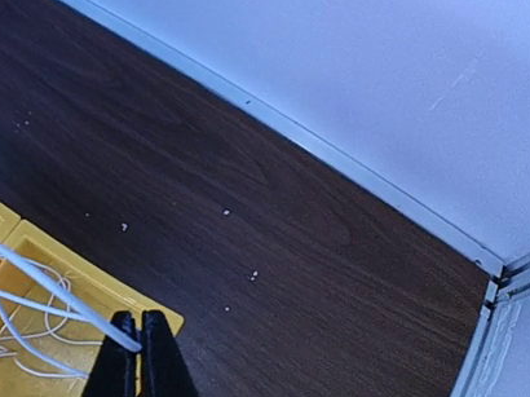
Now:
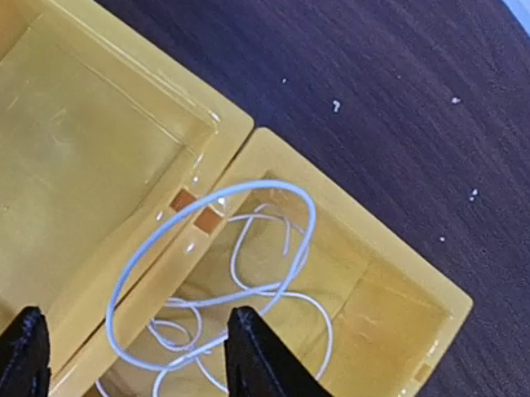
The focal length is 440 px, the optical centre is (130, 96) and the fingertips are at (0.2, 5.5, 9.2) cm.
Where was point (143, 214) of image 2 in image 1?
out of view
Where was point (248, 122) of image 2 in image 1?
[17, 217]
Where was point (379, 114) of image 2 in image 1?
[158, 229]
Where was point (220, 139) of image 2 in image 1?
[2, 227]
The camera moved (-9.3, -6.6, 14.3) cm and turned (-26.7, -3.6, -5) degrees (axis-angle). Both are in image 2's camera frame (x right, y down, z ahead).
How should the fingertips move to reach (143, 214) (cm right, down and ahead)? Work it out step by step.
Match in image 1: out of view, so can't triangulate
Depth by eye ≈ 14.8 cm
Right of the camera = (x − centre x) × depth ÷ focal length = (143 − 130) × 14.8 ÷ 440 = 0.4 cm
Down from the camera = (y − centre y) × depth ÷ focal length = (214 − 96) × 14.8 ÷ 440 = 4.0 cm
From the fingertips = (right, down, depth) − fingertips = (0.4, 4.0, 14.8) − (0.2, 5.5, 9.2) = (0.2, -1.5, 5.6) cm
If I closed now, would that point be between the fingertips? no
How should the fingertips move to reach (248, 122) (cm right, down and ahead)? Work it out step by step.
Match in image 1: (17, 217)
Lens distortion: small
Corrected for the turn = (17, 217) rotated by (26.7, 3.6, 5) degrees = (47, -1)
Shift in x = 47 − 248 = -201 px
Pixels from centre = 47 − 130 = -83 px
Depth = (focal length × move right − pixels from centre × move ahead) ÷ shift = (440 × (-9.3) − (-83) × 14.3) ÷ (-201) = (-4092 − (-1186.9)) ÷ (-201) = -2905.1 ÷ (-201) = 14.5 cm
Right of the camera = (x − centre x) × depth ÷ focal length = (248 − 130) × 14.5 ÷ 440 = 3.9 cm
Down from the camera = (y − centre y) × depth ÷ focal length = (122 − 96) × 14.5 ÷ 440 = 0.9 cm
From the fingertips = (right, down, depth) − fingertips = (3.9, 0.9, 14.5) − (0.2, 5.5, 9.2) = (3.7, -4.6, 5.3) cm
If I closed now, would that point be between the fingertips? no
